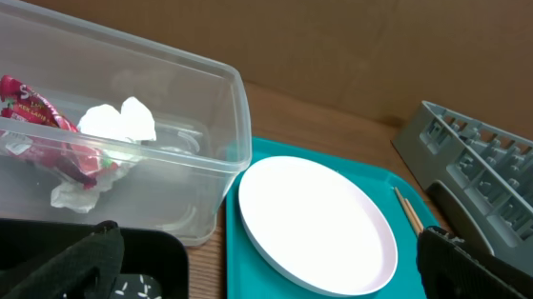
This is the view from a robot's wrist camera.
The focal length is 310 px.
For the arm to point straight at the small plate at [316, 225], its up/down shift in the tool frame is 17.6 centimeters down.
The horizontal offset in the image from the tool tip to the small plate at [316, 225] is 5.0 centimeters right.
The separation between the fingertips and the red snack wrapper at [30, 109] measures 26.9 centimeters.
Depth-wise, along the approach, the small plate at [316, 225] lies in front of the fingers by 19.3 centimeters.
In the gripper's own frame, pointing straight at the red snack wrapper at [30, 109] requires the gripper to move down.
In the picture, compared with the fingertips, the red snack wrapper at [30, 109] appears higher.
